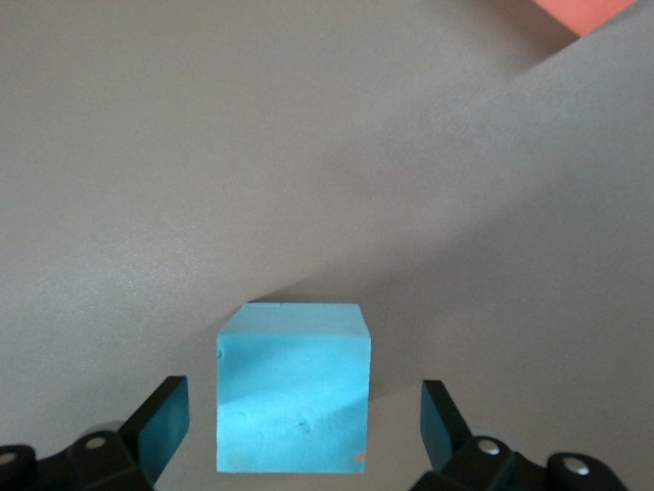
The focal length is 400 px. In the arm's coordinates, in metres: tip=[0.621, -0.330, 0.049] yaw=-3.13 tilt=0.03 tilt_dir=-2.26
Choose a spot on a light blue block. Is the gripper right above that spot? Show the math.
Light blue block: at (293, 360)
Spot straight below the gripper: (305, 399)
Gap right in the picture ≈ -0.004 m
Gap up in the picture ≈ 0.020 m
Picture right, in the arm's axes = (cos(yaw), sin(yaw)) = (cos(-3.13), sin(-3.13)) = (-1.000, -0.012)
Picture up, in the arm's axes = (-sin(yaw), cos(yaw)) = (0.012, -1.000)
Move = gap right × picture right + gap up × picture up = -0.004 × (-1.000, -0.012) + 0.020 × (0.012, -1.000) = (0.004, -0.020) m
Target = tip + move = (0.621, -0.330) + (0.004, -0.020) = (0.625, -0.350) m
Length of the move = √(0.004² + (-0.020)²) = 0.02040 m
Lined up (within 0.02 m)? 0.02040 ≥ 0.02, so no
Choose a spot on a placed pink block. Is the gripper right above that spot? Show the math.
Placed pink block: at (582, 15)
Spot straight below the gripper: (305, 399)
Gap right in the picture ≈ 0.136 m
Gap up in the picture ≈ 0.170 m
Picture right, in the arm's axes = (cos(yaw), sin(yaw)) = (cos(-3.13), sin(-3.13)) = (-1.000, -0.012)
Picture up, in the arm's axes = (-sin(yaw), cos(yaw)) = (0.012, -1.000)
Move = gap right × picture right + gap up × picture up = 0.136 × (-1.000, -0.012) + 0.170 × (0.012, -1.000) = (-0.134, -0.172) m
Target = tip + move = (0.621, -0.330) + (-0.134, -0.172) = (0.487, -0.502) m
Length of the move = √((-0.134)² + (-0.172)²) = 0.218 m
Lined up (within 0.02 m)? 0.218 ≥ 0.02, so no
